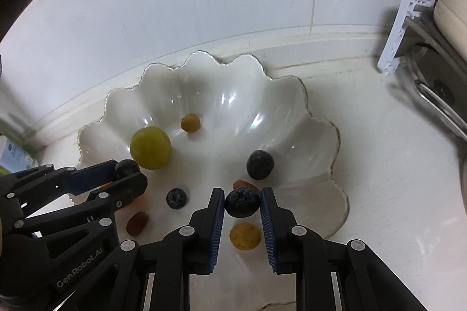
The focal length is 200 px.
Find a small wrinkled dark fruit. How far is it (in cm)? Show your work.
Pixel: (243, 200)
Edges: (237, 188), (246, 216)
Size in the image = sqrt((246 - 237)^2 + (216 - 188)^2) = 29 px
True size: about 1.8 cm
Distance = focal length * true size / size in the image = 200 * 1.8 / 29 = 12.4 cm
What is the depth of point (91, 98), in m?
0.251
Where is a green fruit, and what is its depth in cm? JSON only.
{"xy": [150, 144], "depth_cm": 19.1}
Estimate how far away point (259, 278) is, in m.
0.146
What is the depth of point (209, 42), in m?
0.243
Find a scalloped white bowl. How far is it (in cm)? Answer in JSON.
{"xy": [247, 111], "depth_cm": 21.9}
